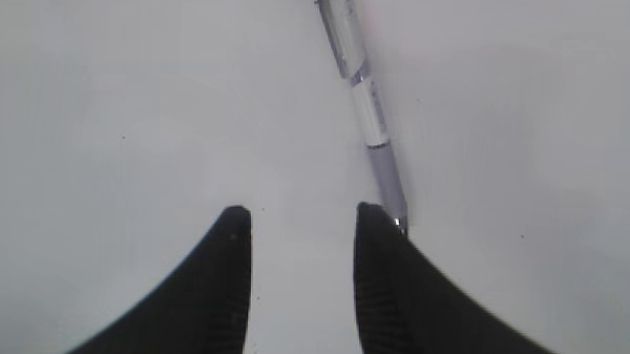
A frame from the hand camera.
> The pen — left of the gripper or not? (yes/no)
No.
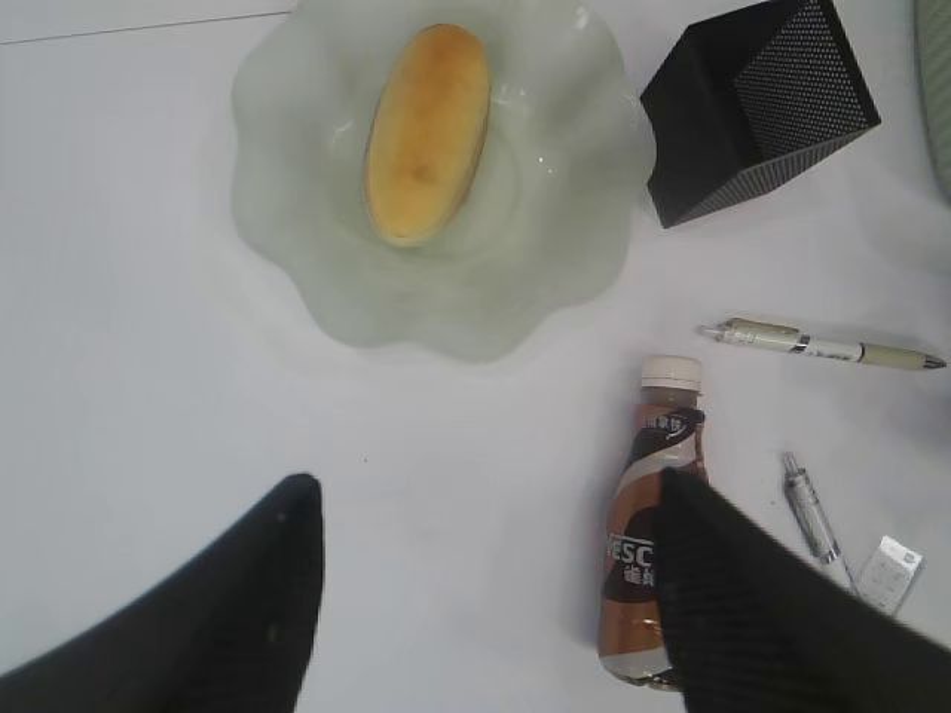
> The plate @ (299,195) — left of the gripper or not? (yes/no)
Yes.
